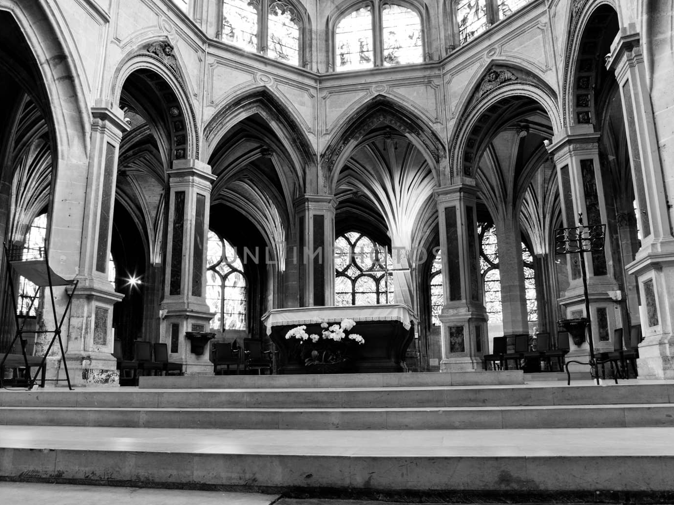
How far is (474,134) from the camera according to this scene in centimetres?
1628

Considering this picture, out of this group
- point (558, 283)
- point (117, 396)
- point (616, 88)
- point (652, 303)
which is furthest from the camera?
point (558, 283)

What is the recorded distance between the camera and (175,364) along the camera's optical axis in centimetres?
1300

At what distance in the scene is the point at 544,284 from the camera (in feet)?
76.0

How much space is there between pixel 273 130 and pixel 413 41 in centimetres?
508

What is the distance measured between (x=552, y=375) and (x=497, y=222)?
9174 mm

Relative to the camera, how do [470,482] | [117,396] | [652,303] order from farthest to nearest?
[652,303] > [117,396] > [470,482]

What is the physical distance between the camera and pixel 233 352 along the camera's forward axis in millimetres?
17271

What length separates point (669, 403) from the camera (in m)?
4.64

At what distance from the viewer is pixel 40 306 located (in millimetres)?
9805

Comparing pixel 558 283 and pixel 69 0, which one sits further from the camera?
pixel 558 283

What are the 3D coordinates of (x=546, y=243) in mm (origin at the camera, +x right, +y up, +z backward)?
(8127, 359, -23080)

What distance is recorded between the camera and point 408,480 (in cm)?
255

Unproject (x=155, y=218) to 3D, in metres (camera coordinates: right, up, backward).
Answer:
(-7.31, 1.37, -23.82)

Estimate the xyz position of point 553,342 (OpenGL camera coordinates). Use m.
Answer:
(8.08, -3.36, -22.17)

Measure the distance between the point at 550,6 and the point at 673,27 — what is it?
234 inches

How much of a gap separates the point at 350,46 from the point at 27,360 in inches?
526

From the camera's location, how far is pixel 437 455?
8.56ft

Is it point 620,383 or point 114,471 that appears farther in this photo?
point 620,383

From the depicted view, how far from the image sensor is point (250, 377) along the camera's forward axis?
7.61 meters

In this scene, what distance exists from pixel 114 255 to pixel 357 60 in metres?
13.7

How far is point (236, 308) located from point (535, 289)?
12597 millimetres
